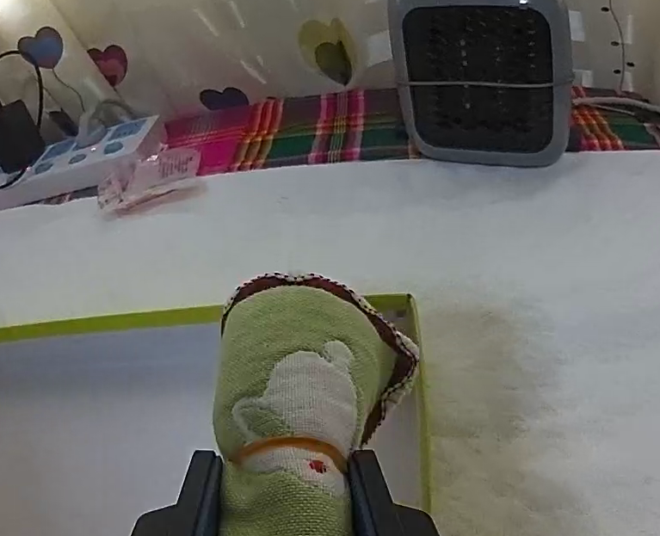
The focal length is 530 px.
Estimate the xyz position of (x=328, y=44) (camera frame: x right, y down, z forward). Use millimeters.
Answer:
(2, -205, 454)

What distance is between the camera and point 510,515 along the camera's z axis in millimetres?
171

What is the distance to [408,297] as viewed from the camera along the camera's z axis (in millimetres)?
214

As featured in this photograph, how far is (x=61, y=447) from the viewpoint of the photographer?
0.716ft

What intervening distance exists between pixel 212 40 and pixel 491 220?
306 mm

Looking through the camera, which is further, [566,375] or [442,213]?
[442,213]

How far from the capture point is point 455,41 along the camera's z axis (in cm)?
30.5

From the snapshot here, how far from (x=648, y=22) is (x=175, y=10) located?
16.50 inches

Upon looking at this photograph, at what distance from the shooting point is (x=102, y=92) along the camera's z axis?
0.491 meters

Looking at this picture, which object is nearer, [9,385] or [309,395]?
[309,395]

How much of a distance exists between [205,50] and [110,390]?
0.341 m

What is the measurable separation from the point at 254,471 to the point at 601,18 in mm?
485

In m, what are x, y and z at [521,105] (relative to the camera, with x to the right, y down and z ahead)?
(0.122, -0.105, 0.311)

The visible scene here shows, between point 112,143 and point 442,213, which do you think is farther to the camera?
point 112,143

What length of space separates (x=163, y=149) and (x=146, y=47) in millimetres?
105

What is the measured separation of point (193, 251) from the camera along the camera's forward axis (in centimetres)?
32.2

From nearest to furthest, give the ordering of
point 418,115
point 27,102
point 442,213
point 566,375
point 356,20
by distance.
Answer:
point 566,375, point 442,213, point 418,115, point 356,20, point 27,102

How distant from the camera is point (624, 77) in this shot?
1.417 feet

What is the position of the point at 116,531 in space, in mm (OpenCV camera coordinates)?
(-86, 106, 183)

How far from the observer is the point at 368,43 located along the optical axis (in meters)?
0.444

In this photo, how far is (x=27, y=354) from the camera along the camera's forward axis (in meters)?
0.250

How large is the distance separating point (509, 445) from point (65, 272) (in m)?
0.296

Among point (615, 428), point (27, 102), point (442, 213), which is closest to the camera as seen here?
point (615, 428)
